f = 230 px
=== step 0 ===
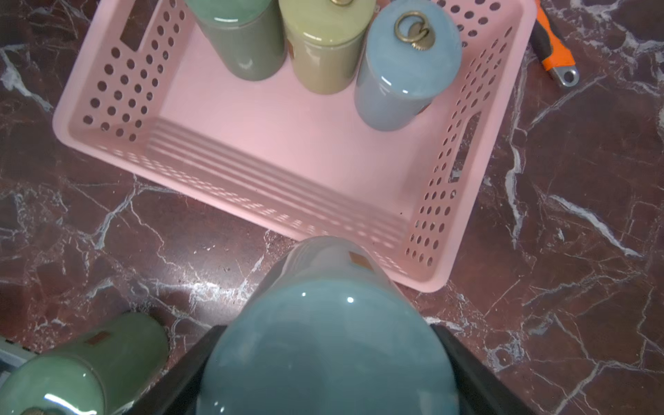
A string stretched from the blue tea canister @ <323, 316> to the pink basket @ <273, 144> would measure two hundred thirty-four millimetres.
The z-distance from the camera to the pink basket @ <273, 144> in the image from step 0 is two hundred seventy-two millimetres.
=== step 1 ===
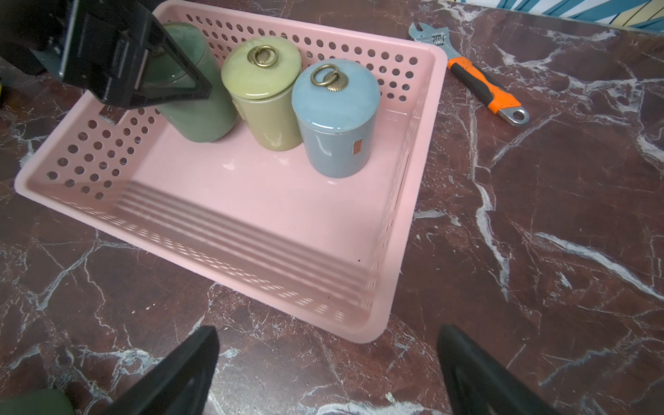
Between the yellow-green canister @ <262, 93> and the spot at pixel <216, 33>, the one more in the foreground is the yellow-green canister @ <262, 93>.
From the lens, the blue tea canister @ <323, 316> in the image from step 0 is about sixty-seven millimetres away.
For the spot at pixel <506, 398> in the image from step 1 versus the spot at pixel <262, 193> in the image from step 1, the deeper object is the spot at pixel <262, 193> in the image from step 1.
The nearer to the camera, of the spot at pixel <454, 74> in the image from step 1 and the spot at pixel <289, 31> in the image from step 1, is the spot at pixel <289, 31> in the image from step 1.
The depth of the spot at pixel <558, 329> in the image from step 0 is two hundred seventy-seven millimetres.
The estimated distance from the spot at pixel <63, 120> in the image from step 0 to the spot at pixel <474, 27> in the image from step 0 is three hundred eighty-one millimetres.
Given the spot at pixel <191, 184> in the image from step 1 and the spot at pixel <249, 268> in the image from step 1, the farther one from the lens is the spot at pixel <191, 184> in the image from step 1.
